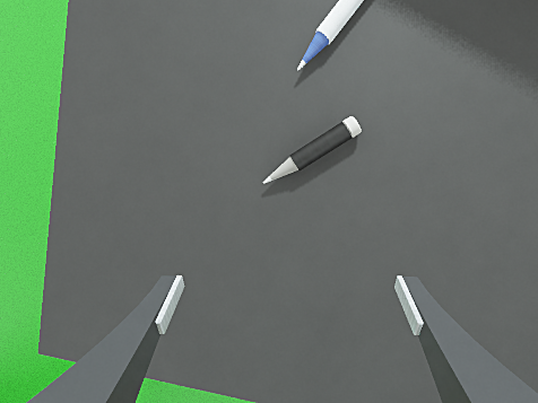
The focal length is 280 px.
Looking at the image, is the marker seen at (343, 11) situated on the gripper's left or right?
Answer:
Right.
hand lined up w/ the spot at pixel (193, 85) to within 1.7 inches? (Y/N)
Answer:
N.
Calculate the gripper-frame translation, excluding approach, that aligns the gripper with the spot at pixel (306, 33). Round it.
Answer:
1 inch right, 4 inches up.
